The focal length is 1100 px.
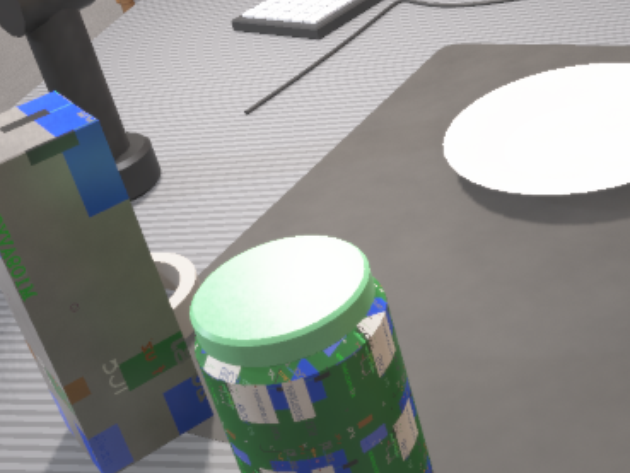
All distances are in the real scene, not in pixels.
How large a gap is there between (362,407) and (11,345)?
1.192 feet

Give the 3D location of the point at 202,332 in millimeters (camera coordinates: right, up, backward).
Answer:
(-47, -41, -475)

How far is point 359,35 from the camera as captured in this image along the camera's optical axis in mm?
1108

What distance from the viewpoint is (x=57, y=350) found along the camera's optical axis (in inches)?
22.69

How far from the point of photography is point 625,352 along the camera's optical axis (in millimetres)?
590

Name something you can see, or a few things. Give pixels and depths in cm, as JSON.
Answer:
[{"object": "box", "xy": [77, 277], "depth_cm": 56.9}, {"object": "plate", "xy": [583, 128], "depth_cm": 81.1}, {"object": "jar", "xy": [313, 395], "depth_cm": 46.6}]

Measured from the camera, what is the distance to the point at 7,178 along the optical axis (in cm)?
53.3

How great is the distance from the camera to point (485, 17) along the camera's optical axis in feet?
3.49

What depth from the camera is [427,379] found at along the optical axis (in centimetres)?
61.7

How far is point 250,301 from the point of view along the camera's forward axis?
484 millimetres

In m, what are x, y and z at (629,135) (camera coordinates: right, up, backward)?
(0.230, 0.074, -0.784)

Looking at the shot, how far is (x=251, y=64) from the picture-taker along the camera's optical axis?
1.11 m
